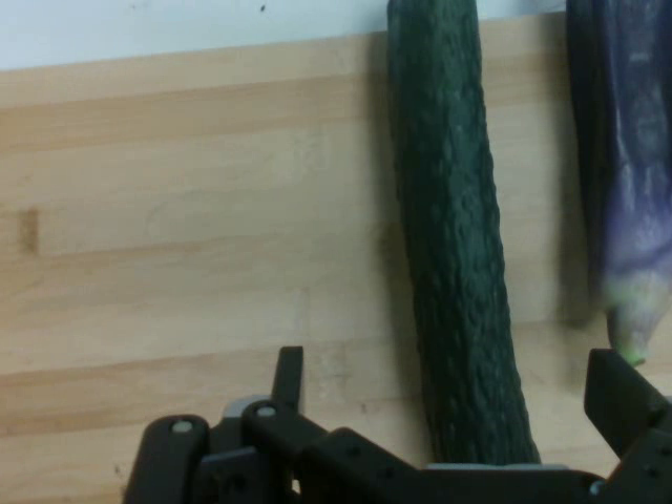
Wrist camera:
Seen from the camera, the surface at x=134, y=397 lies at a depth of 26 cm.
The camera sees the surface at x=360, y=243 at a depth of 27 cm.
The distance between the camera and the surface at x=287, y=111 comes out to 28 cm.
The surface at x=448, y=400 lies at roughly 23 cm from the camera.
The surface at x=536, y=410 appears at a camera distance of 25 cm.
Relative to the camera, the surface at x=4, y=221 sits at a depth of 27 cm.
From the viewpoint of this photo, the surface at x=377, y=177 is 27 cm away.
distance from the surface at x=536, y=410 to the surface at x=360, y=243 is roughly 9 cm
